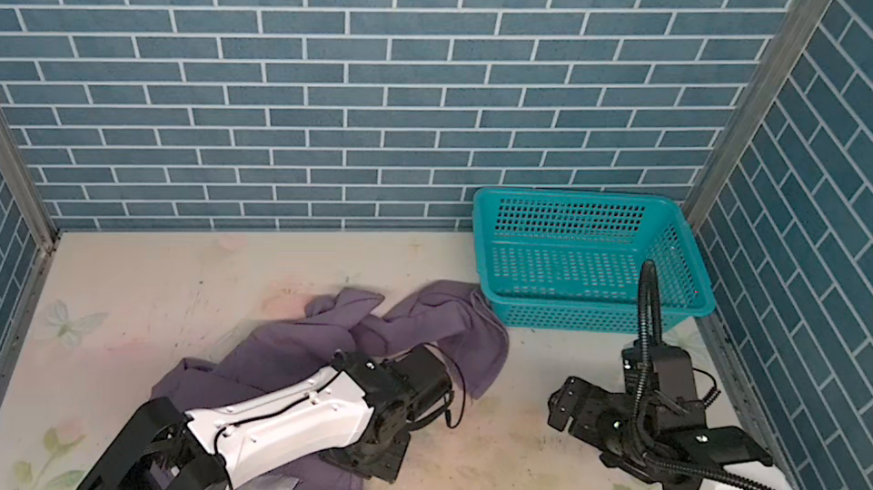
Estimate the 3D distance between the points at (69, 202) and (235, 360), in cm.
49.2
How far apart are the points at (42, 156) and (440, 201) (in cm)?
69.5
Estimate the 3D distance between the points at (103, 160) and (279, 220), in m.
0.328
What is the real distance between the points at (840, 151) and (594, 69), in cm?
34.2
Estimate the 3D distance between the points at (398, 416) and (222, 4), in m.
0.634
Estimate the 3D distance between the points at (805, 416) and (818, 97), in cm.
45.3
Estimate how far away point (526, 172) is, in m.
1.168
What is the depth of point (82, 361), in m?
1.068
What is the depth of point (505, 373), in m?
1.041
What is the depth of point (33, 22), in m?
0.953
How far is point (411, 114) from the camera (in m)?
1.073
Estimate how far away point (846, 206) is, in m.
0.878
